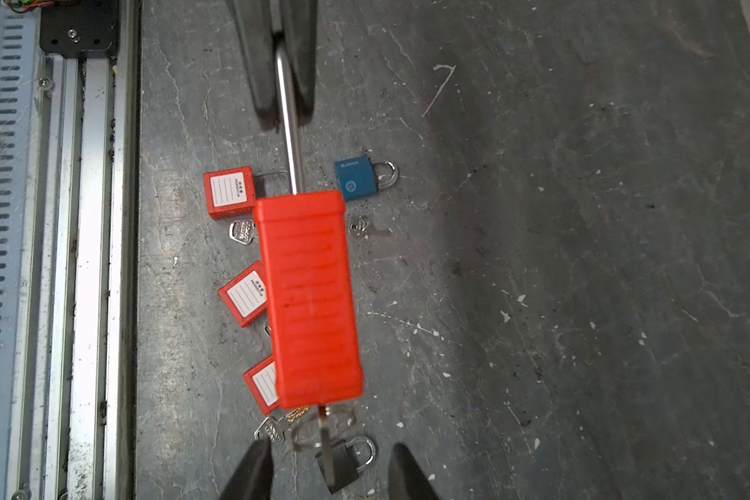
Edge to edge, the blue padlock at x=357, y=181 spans 37 millimeters.
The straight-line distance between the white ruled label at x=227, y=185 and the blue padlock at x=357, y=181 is 124 millimeters.
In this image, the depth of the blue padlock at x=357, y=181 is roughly 349 millimeters.
